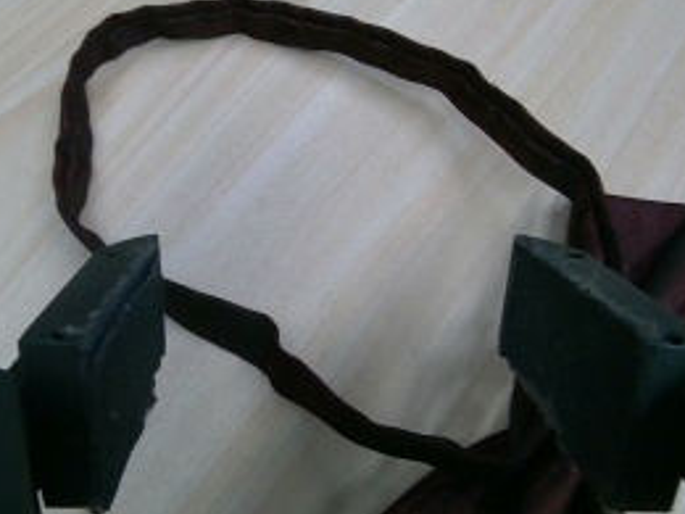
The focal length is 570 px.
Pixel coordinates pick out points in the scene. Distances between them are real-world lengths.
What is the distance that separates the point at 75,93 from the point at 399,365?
4.83 inches

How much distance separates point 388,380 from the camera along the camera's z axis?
0.14 metres

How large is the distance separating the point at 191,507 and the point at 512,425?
7.7cm

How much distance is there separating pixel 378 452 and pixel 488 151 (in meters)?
0.09

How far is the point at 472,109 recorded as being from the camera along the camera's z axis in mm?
170

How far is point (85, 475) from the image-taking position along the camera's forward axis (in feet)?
0.22

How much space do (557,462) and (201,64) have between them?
145 mm

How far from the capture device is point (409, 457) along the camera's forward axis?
136 mm

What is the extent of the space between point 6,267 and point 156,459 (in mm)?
67

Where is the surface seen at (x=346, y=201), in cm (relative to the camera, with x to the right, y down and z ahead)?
(0.1, -1.6, 16.1)

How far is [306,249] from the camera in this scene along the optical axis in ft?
0.51

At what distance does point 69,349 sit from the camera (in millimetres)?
63

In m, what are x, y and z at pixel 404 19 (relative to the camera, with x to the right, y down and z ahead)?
(0.020, -0.077, 0.186)

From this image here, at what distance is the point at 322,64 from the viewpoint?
0.18 m

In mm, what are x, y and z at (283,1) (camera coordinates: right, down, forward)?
(-20, -85, 186)

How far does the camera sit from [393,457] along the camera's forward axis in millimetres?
136

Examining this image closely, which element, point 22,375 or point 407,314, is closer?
point 22,375

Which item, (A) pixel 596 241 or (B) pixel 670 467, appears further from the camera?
(A) pixel 596 241

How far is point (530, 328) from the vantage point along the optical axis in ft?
0.32

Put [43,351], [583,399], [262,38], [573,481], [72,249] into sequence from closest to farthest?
[43,351], [583,399], [573,481], [72,249], [262,38]

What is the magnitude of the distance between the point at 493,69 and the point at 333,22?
52 mm

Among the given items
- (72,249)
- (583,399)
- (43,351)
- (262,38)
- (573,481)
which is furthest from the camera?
(262,38)
